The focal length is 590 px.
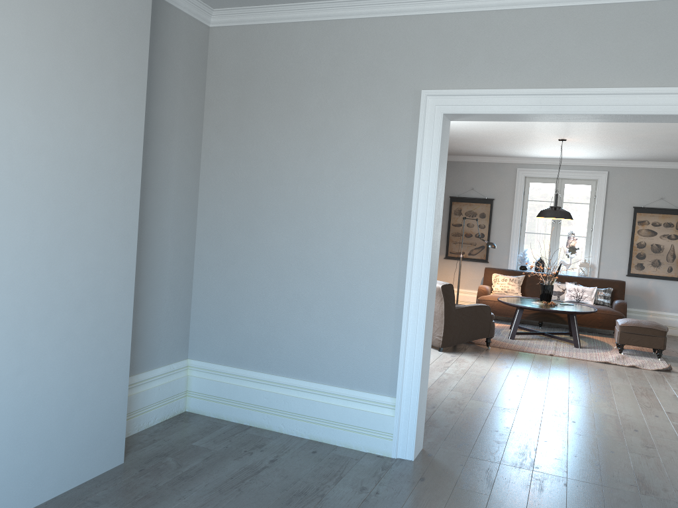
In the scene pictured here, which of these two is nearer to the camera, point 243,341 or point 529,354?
point 243,341

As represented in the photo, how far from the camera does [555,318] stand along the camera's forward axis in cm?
873

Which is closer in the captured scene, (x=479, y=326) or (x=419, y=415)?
(x=419, y=415)

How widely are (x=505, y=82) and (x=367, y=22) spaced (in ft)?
3.05

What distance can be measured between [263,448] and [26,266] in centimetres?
176

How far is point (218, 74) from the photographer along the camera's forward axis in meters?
3.99

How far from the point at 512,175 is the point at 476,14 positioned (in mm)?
7237

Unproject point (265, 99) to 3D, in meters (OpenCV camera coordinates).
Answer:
(-0.49, -0.99, 3.86)

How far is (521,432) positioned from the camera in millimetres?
4166

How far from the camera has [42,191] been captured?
2.54 meters

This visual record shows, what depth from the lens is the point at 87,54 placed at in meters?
2.71

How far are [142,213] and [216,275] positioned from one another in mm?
706

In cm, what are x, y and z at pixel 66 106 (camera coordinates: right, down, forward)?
(-122, -64, 262)

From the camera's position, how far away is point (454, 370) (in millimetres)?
5892

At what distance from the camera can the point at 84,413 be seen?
288 cm

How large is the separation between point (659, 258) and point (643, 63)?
734 cm

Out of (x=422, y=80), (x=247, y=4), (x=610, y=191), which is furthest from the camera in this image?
(x=610, y=191)

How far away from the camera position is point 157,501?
2791 millimetres

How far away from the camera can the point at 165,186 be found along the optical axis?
3725mm

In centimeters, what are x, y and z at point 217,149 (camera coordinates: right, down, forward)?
(-83, -69, 400)

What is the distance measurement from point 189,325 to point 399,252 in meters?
1.60

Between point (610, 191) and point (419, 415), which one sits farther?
point (610, 191)

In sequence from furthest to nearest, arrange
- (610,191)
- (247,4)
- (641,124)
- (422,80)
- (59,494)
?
1. (610,191)
2. (641,124)
3. (247,4)
4. (422,80)
5. (59,494)
